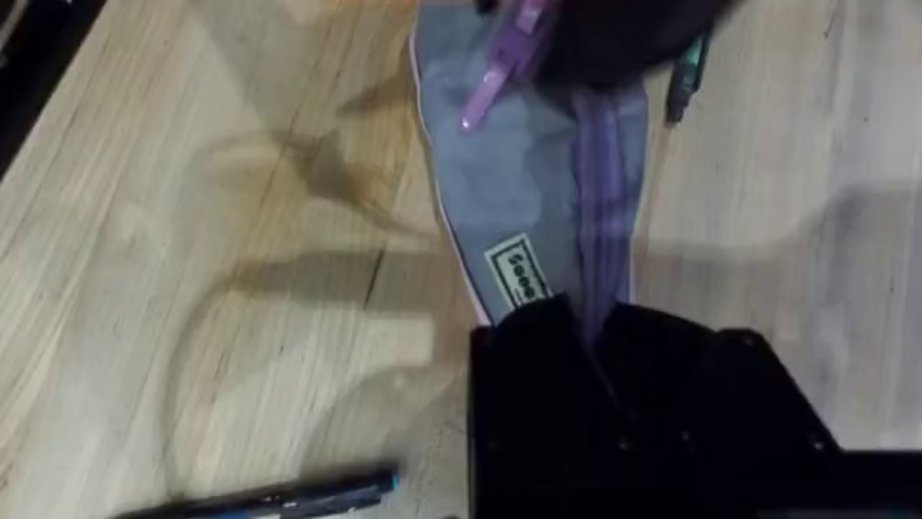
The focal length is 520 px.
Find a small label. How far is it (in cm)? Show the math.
Position in the image: (520, 271)
Endpoints: (496, 280), (538, 262)
Apparent span = sqrt((538 - 496)^2 + (280 - 262)^2) = 46 px
Actual span: about 1.8 cm
Depth = focal length * actual span / apparent span = 520 * 1.8 / 46 = 20.3 cm
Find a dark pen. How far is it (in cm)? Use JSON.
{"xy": [274, 496], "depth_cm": 24.8}
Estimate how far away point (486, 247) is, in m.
0.204
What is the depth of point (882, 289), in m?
0.287
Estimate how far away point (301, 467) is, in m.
0.253
